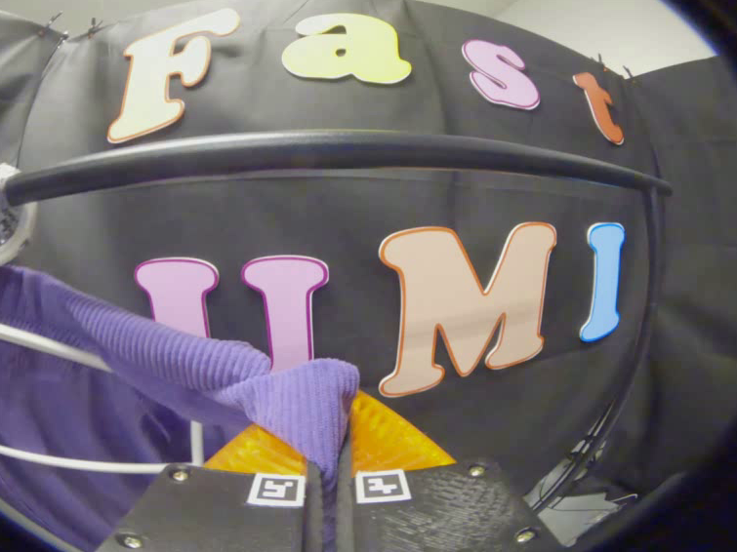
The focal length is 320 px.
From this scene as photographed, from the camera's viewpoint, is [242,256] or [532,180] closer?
[242,256]

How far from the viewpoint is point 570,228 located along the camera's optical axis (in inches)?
21.13

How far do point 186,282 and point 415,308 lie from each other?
348mm

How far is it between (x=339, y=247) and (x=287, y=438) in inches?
14.72

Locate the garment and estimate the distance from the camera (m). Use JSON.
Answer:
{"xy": [155, 359], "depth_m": 0.115}

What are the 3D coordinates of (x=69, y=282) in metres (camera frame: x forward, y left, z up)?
(0.342, 0.494, -0.022)

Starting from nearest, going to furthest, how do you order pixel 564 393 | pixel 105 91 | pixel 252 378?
pixel 252 378 → pixel 105 91 → pixel 564 393

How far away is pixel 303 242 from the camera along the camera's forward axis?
440 mm

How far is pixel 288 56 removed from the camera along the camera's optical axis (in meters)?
0.421

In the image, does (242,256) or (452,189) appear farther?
(452,189)

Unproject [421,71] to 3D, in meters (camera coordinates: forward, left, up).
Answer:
(0.474, -0.119, 0.440)

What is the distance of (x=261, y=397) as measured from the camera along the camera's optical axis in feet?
0.365

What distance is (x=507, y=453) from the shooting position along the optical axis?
1.843 ft

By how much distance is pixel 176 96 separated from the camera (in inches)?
14.88

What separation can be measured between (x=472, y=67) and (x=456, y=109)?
16.8 cm

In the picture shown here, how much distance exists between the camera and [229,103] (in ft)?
1.325

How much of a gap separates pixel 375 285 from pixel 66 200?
1.834ft

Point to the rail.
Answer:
[303, 151]

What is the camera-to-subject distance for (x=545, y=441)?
585 millimetres
